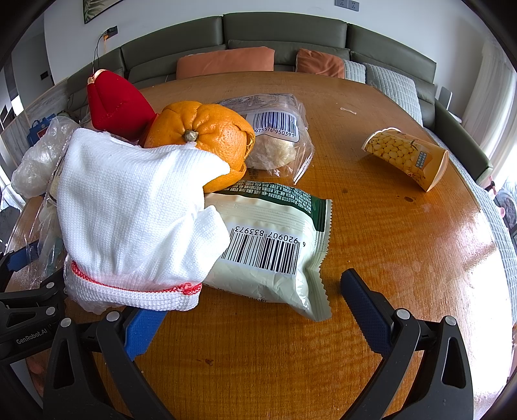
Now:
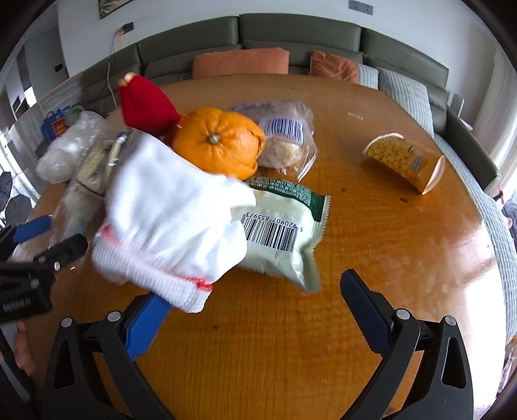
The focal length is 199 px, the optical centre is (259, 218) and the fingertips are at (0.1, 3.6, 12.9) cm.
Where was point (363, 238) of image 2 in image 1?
[370, 245]
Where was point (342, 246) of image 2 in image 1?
[349, 256]
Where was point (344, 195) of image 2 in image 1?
[346, 197]
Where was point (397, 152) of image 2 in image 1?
[398, 147]
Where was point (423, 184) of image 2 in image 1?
[428, 181]
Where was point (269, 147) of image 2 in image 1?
[259, 146]
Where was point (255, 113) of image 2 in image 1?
[241, 108]
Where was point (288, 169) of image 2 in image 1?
[281, 170]
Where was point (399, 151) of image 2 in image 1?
[401, 146]
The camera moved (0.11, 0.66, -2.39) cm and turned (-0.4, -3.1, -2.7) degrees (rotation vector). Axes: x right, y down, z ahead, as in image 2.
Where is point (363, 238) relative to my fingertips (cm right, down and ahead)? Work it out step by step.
Same point in image 1: (370, 245)
Lens distortion: too large to triangulate
Depth by eye ≈ 14.7 cm
Right of the camera ≈ 8.6 cm
Down from the camera ≈ 1.7 cm
From the fingertips = (right, down, depth) - fingertips = (8.6, 1.7, 14.7) - (0.1, 3.6, 12.9) = (8.5, -1.9, 1.8) cm
Would the fingertips close on that exact spot? no
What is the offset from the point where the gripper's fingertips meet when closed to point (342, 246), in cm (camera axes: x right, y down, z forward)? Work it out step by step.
Same point in image 1: (349, 256)
Lens distortion: small
With the camera's turn undone = (349, 256) rotated by (0.4, 3.1, 2.7) degrees = (360, 260)
Disparity in x = 360 - 342 = 18 px
Pixels from centre = 360 - 259 = 101 px
Depth = (focal length * move right - pixels from centre * move ahead) / disparity = (199 * 0.11 - 101 * (-2.39)) / 18 = (21.89 - (-241.39)) / 18 = 263.28 / 18 = 14.6 cm
Right of the camera ≈ 6.6 cm
Down from the camera ≈ 2.2 cm
From the fingertips = (right, down, depth) - fingertips = (6.6, 2.2, 14.6) - (0.1, 3.6, 12.9) = (6.5, -1.4, 1.7) cm
Would the fingertips close on that exact spot? no
